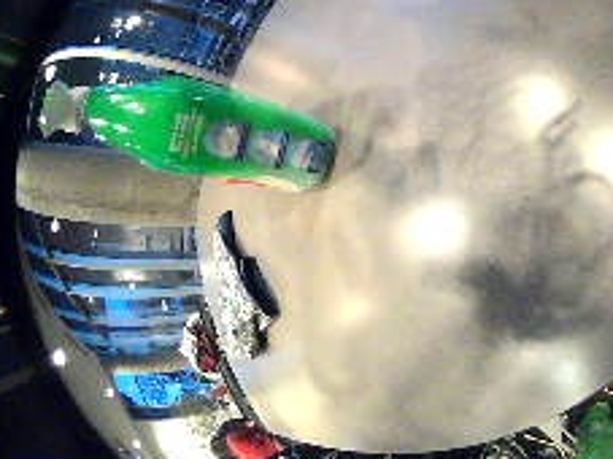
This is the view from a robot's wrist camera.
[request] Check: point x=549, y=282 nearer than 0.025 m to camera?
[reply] no
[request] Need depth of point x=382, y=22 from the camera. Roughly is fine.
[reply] 0.13 m
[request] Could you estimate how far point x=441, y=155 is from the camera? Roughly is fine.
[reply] 0.10 m
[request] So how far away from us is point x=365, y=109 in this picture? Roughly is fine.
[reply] 0.15 m
